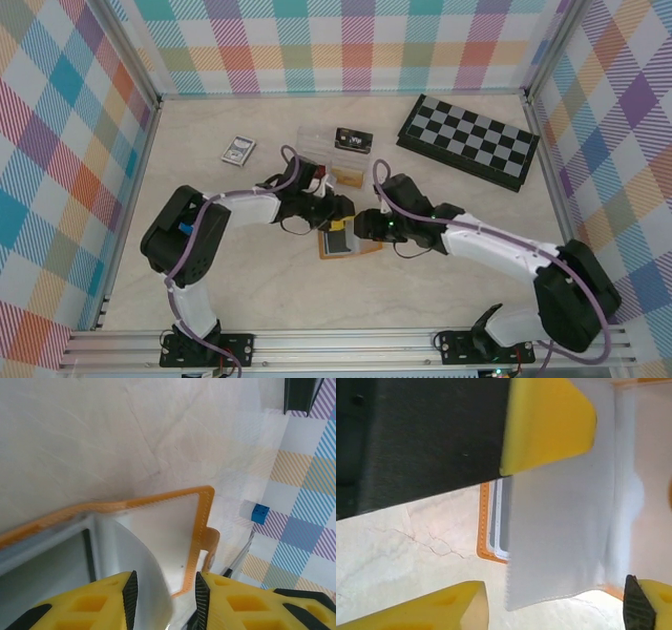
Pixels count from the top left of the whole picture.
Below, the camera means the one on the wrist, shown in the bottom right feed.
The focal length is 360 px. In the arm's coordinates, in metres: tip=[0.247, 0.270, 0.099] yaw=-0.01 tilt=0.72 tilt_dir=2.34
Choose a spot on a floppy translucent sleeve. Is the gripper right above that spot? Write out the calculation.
Floppy translucent sleeve: pixel (556, 516)
Where the gripper would land: (656, 541)
Offset right in the image: about -0.029 m
Offset up in the image: about 0.014 m
Image right, in the arm's axes = (cos(yaw), sin(yaw)) = (cos(-0.01), sin(-0.01)) = (1.000, -0.010)
Image up, in the arm's axes = (-sin(yaw), cos(yaw)) = (0.010, 1.000)
Move = offset right * image right + offset up * image up = -0.029 * (1.000, -0.010) + 0.014 * (0.010, 1.000) = (-0.029, 0.014) m
New position = tip + move = (0.247, 0.270) + (-0.029, 0.014) = (0.218, 0.284) m
Distance to move = sqrt((-0.029)^2 + 0.014^2) = 0.032 m
Lined up (within 0.02 m)? 0.032 >= 0.02, so no
